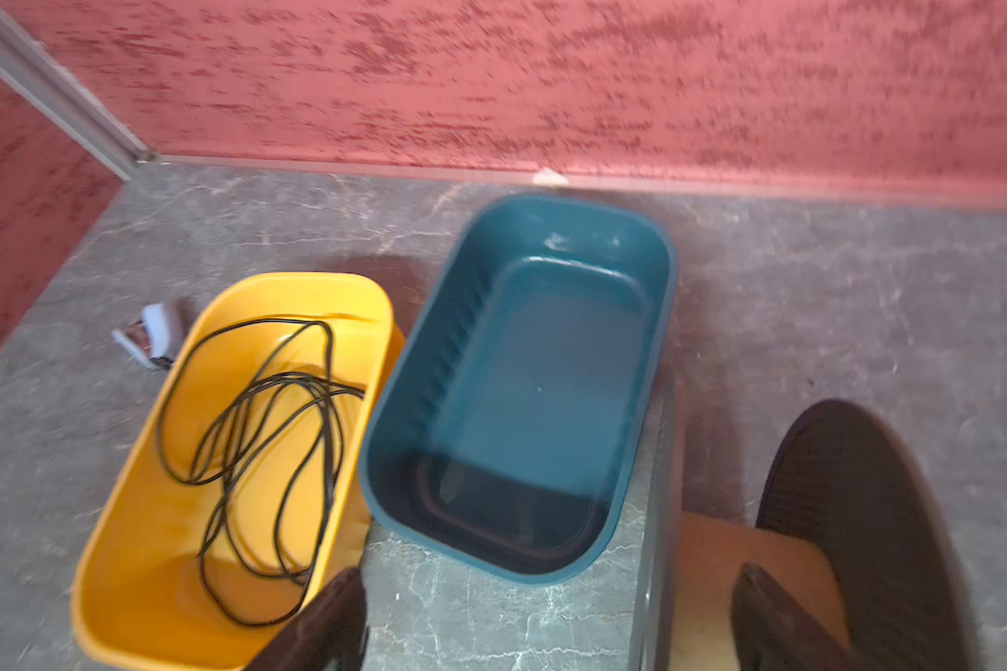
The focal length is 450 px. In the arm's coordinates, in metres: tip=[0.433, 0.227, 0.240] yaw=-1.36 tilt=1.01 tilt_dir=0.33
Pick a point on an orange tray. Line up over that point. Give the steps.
Orange tray: pixel (115, 574)
Where the gripper would land: (600, 613)
Offset right in the picture ≈ -0.310 m
Offset up in the picture ≈ 0.021 m
Picture right, in the arm's axes = (cos(yaw), sin(yaw)) = (cos(-1.36), sin(-1.36)) = (0.209, -0.978)
Picture up, in the arm's axes = (-sin(yaw), cos(yaw)) = (0.978, 0.209)
Move = offset right × picture right + offset up × picture up = -0.310 × (0.209, -0.978) + 0.021 × (0.978, 0.209) = (-0.044, 0.308) m
Target = tip + move = (0.433, 0.227) + (-0.044, 0.308) = (0.389, 0.535) m
Length of the move = √((-0.044)² + 0.308²) = 0.311 m
Lined up already (within 0.02 m)? 0.311 ≥ 0.02, so no
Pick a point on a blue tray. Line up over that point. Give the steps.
Blue tray: pixel (664, 275)
Where the gripper would land: (600, 613)
Offset right in the picture ≈ 0.061 m
Offset up in the picture ≈ 0.194 m
Picture right, in the arm's axes = (cos(yaw), sin(yaw)) = (cos(-1.36), sin(-1.36)) = (0.209, -0.978)
Picture up, in the arm's axes = (-sin(yaw), cos(yaw)) = (0.978, 0.209)
Move = offset right × picture right + offset up × picture up = 0.061 × (0.209, -0.978) + 0.194 × (0.978, 0.209) = (0.202, -0.019) m
Target = tip + move = (0.433, 0.227) + (0.202, -0.019) = (0.635, 0.208) m
Length of the move = √(0.202² + (-0.019)²) = 0.203 m
Lined up already (within 0.02 m)? 0.203 ≥ 0.02, so no
